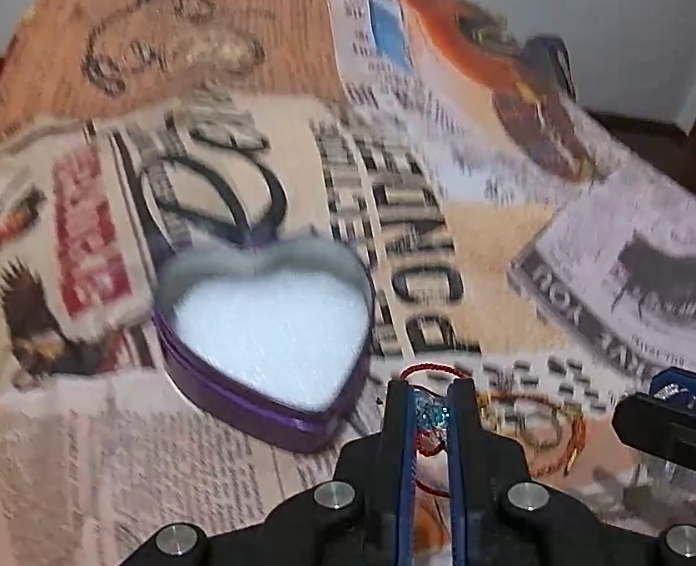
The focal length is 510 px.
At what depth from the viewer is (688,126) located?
1856 millimetres

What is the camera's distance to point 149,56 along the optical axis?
0.529m

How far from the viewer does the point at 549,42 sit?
4.747 feet

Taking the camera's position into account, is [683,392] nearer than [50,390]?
Yes

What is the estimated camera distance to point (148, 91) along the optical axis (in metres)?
0.493

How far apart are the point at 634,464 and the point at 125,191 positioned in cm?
32.5

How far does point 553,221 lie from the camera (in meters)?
0.334

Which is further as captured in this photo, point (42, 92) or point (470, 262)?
point (42, 92)

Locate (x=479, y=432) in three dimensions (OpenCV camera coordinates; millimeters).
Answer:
(26, 30, 97)

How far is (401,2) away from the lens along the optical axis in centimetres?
71.1

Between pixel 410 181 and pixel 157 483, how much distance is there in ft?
0.781

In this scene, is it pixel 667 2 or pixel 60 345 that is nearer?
pixel 60 345

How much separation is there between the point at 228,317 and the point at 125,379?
0.058 m

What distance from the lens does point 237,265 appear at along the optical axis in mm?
246

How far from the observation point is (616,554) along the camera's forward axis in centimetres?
6.2

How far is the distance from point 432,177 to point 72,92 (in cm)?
39.3

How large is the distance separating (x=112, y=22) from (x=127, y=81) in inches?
4.59

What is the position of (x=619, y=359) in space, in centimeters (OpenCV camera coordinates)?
(16.6, 4.9, 28.1)

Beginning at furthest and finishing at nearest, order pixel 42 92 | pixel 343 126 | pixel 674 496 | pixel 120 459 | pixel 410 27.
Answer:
pixel 410 27 > pixel 42 92 > pixel 343 126 > pixel 674 496 > pixel 120 459

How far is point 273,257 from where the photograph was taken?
0.832 feet

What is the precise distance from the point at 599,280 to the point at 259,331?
9.06 inches

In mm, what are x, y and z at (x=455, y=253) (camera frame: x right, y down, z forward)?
(63, -17, 297)

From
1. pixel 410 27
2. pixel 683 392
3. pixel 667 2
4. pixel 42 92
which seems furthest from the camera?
pixel 667 2
